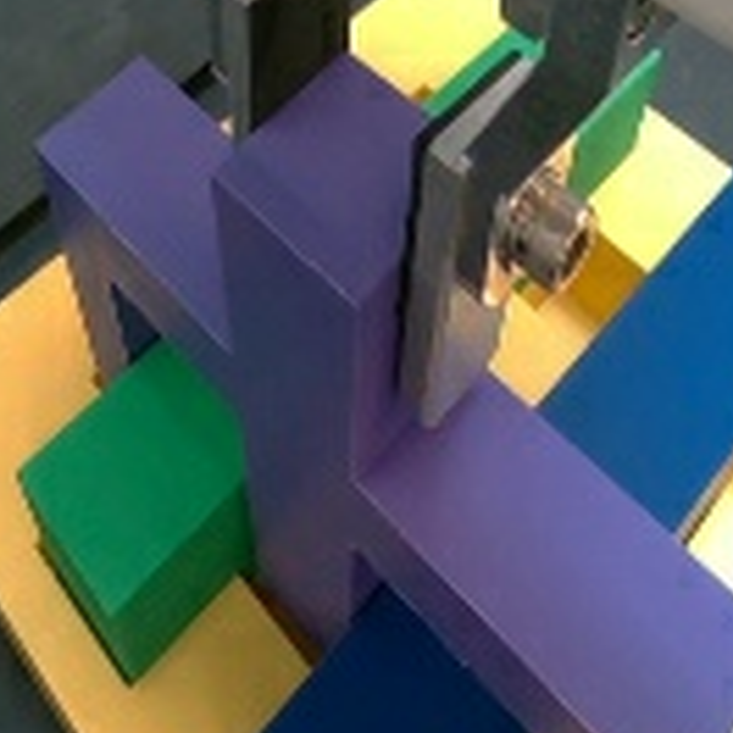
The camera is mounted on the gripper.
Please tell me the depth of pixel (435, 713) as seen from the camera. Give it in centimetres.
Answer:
16.6 cm, roughly.
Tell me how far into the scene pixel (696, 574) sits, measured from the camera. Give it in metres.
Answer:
Approximately 0.137 m.
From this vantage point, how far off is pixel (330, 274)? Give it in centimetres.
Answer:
I'd estimate 12.0 cm.
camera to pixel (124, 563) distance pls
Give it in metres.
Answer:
0.179 m from the camera.
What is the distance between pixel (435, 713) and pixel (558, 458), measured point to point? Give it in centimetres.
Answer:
Around 4.7 cm, point to point.
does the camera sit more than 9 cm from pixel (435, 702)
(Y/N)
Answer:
Y
